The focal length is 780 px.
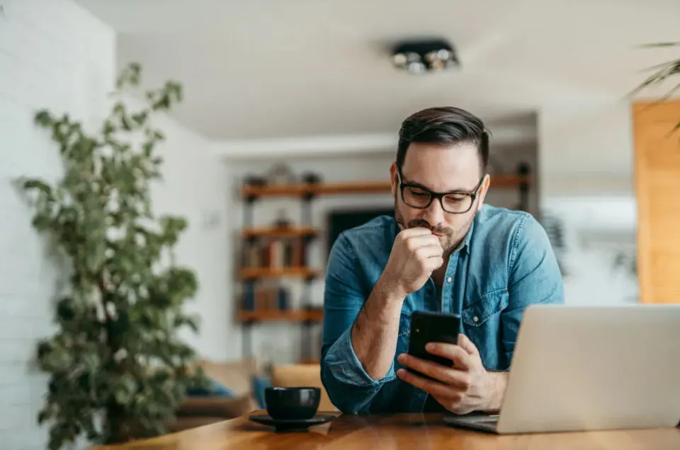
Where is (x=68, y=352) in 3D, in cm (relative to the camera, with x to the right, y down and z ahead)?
(-118, 55, 338)

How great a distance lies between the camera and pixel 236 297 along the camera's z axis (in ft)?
26.1

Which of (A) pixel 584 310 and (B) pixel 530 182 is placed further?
(B) pixel 530 182

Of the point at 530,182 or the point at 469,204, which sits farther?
the point at 530,182

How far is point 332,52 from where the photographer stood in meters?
4.82

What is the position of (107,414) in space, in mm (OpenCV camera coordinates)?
(-1103, 901, 3695)

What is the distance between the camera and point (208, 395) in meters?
4.59

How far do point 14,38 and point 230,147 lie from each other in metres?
4.19

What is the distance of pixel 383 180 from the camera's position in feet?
25.4

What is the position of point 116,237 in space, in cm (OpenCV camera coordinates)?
(-126, 7, 439)

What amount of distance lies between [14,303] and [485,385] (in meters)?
2.51

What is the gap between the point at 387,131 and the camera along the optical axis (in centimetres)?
718

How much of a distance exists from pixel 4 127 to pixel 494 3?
2.43 meters

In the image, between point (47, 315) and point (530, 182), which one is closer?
point (47, 315)

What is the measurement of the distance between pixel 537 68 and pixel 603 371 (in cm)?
428

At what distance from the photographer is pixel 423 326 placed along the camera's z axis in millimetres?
1296

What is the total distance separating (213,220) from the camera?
7.39m

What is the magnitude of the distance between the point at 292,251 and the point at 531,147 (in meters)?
2.50

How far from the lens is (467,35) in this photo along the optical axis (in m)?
4.52

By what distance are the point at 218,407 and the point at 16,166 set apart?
5.35 feet

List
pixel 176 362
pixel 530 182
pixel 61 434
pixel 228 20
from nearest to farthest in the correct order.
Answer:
pixel 61 434, pixel 228 20, pixel 176 362, pixel 530 182

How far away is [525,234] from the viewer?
1752 mm

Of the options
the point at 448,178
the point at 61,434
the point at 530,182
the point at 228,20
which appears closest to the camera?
the point at 448,178
